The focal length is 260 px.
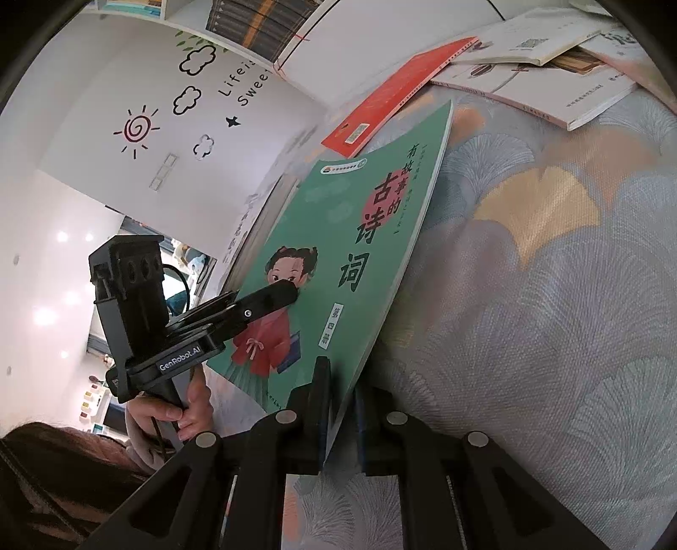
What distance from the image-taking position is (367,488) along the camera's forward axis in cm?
10.0

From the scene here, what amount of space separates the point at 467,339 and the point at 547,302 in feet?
0.121

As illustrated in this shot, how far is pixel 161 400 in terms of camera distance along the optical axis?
0.155 m

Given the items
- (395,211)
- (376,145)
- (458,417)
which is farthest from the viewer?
(376,145)

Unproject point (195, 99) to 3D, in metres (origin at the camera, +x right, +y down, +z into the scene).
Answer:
(-0.946, -1.291, 1.140)

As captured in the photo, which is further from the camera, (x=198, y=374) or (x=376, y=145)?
(x=376, y=145)

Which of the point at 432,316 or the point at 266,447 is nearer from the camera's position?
the point at 266,447

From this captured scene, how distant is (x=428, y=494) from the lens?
0.157 feet

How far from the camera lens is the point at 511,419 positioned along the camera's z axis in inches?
2.74

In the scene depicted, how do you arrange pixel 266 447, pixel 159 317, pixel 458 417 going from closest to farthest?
pixel 266 447, pixel 458 417, pixel 159 317

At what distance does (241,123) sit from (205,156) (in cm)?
33.4

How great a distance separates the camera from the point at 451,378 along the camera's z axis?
0.096 m

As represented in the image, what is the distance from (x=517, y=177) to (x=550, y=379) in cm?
9.6

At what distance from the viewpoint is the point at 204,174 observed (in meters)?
1.359

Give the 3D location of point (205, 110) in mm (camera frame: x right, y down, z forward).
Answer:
(-879, -1221, 1211)

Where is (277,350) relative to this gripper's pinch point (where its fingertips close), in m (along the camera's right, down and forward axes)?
(-0.042, -0.001, 0.037)

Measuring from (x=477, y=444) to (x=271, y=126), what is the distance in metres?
1.915

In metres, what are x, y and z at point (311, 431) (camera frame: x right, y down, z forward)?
(-0.010, 0.046, 0.079)

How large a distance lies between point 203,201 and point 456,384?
1.727 meters

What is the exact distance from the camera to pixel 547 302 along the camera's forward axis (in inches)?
2.91

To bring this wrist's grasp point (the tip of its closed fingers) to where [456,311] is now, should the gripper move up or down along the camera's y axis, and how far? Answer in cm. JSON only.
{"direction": "up", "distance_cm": 3.0}

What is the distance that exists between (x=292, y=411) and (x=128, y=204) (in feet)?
5.759

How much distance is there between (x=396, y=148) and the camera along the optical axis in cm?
18.5

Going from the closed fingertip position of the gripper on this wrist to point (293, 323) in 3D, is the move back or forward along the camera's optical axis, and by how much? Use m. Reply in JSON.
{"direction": "forward", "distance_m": 0.038}

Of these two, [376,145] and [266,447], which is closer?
[266,447]

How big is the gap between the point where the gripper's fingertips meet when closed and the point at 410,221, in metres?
0.086

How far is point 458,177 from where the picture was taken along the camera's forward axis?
130 millimetres
